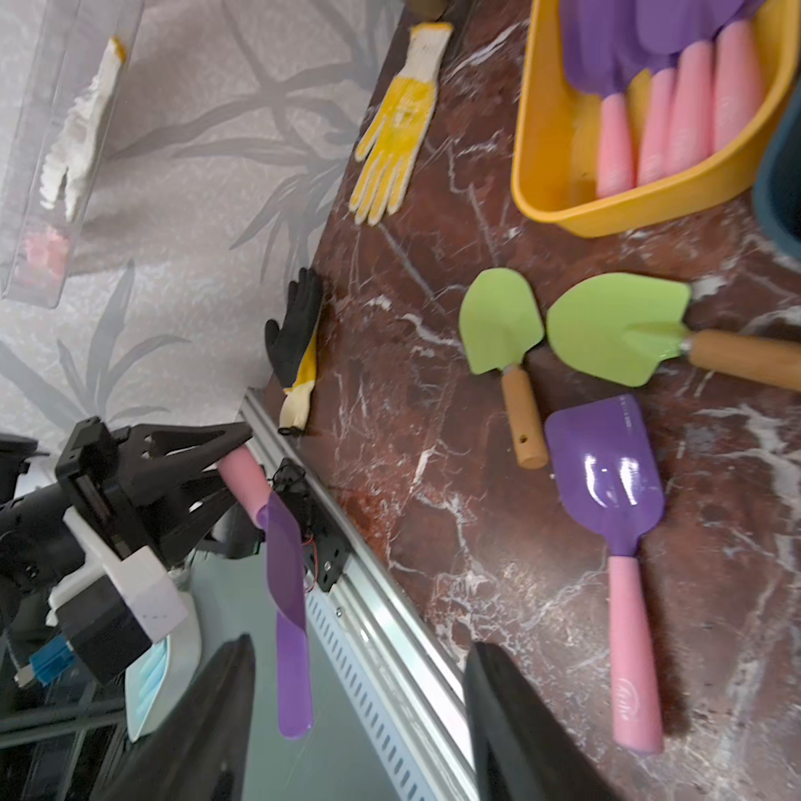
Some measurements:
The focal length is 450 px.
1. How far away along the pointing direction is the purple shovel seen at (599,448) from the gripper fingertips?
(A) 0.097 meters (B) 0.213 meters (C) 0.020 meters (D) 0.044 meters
(B) 0.213 meters
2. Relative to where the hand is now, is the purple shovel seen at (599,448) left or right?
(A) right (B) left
(A) right
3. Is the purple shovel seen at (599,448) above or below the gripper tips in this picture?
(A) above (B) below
(A) above
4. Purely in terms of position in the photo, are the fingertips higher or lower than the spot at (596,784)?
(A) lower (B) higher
(B) higher
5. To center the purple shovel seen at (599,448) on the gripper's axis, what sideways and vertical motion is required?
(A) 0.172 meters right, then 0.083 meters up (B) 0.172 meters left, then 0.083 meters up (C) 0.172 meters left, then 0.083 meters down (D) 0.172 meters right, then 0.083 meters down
(D) 0.172 meters right, then 0.083 meters down
